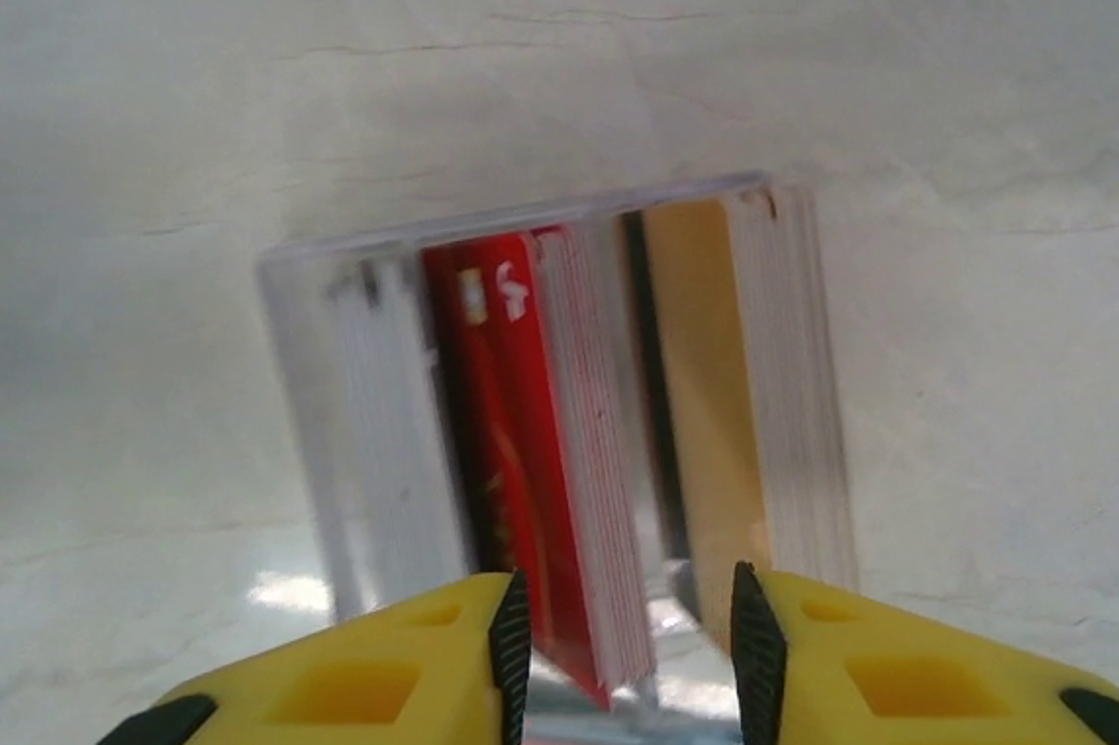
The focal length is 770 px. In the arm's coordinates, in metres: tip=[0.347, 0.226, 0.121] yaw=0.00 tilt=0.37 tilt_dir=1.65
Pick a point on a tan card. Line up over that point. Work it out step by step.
Tan card: pixel (696, 379)
Where the gripper would land: (636, 493)
Gap right in the picture ~ 0.010 m
Gap up in the picture ~ 0.022 m
Picture right, in the arm's axes = (cos(yaw), sin(yaw)) = (cos(0.00), sin(0.00)) = (1.000, 0.000)
Picture up, in the arm's axes = (-sin(yaw), cos(yaw)) = (0.000, 1.000)
Move = gap right * picture right + gap up * picture up = 0.010 * (1.000, 0.000) + 0.022 * (0.000, 1.000) = (0.010, 0.022) m
Goal = tip + move = (0.347, 0.226) + (0.010, 0.022) = (0.357, 0.248) m
Length of the move = sqrt(0.010**2 + 0.022**2) = 0.024 m
Already lined up (within 0.02 m)? 0.024 >= 0.02, so no
